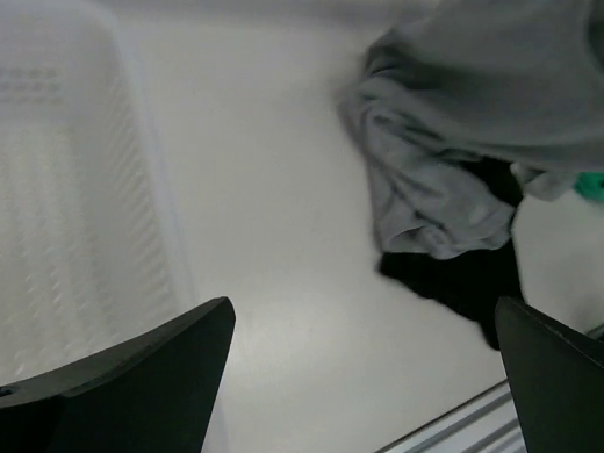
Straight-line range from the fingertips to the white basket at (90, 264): 30.5 cm.
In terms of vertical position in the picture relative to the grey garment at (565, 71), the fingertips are further down.
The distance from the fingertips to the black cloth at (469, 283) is 39.3 cm.
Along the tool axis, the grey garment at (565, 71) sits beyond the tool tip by 29.3 cm.
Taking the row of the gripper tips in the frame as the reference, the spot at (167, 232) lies above it.
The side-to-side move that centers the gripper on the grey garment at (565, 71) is 17.4 cm right.
